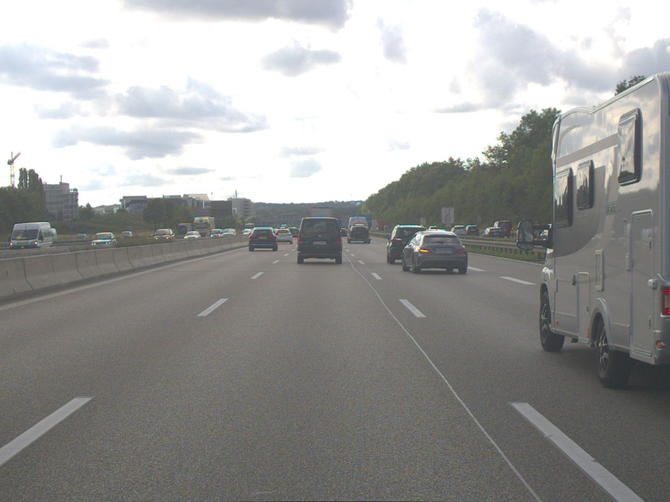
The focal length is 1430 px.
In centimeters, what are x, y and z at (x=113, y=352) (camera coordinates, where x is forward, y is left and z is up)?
(1710, 263, -120)

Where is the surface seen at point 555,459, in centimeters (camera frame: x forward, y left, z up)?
(944, -145, -136)

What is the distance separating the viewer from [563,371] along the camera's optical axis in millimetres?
15047

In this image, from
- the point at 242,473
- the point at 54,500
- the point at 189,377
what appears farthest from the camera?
the point at 189,377

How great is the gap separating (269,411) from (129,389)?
78.3 inches

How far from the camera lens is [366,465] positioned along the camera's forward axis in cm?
919

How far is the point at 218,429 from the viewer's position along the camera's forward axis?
34.9 feet

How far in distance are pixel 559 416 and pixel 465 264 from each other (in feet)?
113

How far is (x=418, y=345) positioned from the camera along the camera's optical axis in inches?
721

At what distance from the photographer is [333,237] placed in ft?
189

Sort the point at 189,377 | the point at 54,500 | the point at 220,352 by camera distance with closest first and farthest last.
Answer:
the point at 54,500 → the point at 189,377 → the point at 220,352

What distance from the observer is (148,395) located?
12832 millimetres

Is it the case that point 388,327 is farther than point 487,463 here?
Yes

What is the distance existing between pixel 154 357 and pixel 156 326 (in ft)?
16.6

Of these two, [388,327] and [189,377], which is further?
[388,327]

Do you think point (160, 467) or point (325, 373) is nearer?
point (160, 467)

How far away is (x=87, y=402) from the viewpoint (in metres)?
12.3

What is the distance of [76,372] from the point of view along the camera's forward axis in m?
14.8

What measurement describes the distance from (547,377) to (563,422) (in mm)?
3444

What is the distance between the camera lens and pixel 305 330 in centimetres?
2091

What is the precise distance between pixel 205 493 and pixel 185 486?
301mm

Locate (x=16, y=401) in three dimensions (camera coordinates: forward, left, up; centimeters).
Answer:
(1228, 273, -128)

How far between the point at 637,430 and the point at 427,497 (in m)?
3.14
